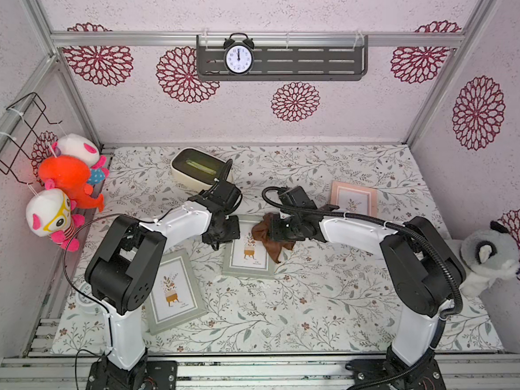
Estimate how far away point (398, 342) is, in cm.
63.9
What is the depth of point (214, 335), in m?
0.824
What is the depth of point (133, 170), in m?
1.174
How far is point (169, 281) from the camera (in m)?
0.896
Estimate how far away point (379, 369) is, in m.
0.762
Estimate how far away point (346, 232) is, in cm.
63.4
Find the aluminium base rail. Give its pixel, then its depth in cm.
(199, 376), 76.7 cm
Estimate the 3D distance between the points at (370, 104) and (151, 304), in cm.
95.2
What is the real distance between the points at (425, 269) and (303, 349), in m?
0.426
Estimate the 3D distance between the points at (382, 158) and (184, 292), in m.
0.837
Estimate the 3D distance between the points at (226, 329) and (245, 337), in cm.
5.1
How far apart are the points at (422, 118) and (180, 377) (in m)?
1.110
